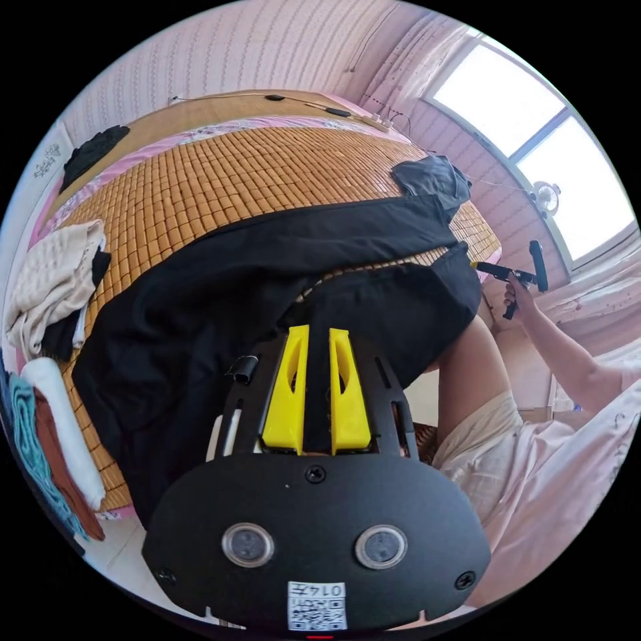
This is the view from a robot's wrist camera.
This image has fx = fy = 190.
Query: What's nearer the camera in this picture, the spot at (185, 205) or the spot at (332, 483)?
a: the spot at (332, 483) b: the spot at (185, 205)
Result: a
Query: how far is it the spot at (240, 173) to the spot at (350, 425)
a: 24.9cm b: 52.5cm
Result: b
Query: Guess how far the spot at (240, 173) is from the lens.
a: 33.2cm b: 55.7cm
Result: a
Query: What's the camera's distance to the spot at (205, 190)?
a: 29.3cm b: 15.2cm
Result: a
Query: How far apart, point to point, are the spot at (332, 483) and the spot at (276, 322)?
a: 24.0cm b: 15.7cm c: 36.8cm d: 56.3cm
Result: a
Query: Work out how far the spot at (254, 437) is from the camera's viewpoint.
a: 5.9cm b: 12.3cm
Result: a
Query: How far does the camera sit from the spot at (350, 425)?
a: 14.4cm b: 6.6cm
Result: b
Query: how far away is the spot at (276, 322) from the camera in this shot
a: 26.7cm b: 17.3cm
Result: a
